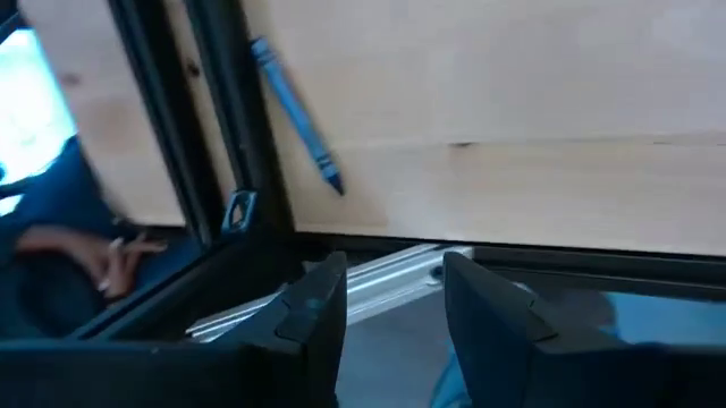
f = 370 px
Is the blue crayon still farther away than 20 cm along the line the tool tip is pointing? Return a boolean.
false

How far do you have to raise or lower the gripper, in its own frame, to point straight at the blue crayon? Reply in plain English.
3.5 cm up in the wrist view.

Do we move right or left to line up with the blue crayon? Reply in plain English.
I'm going with left.

